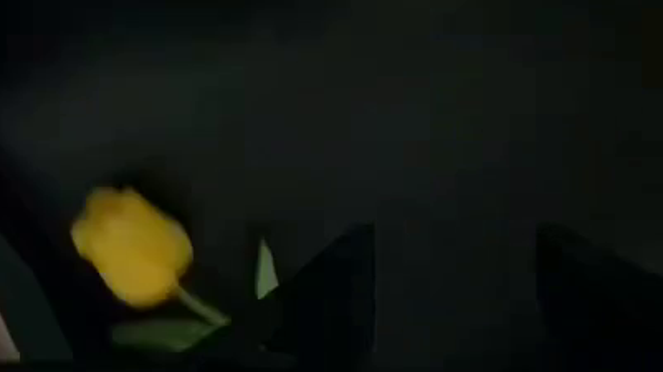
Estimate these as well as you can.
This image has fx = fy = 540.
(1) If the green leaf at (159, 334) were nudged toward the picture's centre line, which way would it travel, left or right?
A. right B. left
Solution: A
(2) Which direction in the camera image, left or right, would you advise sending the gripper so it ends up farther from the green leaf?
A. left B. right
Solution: B
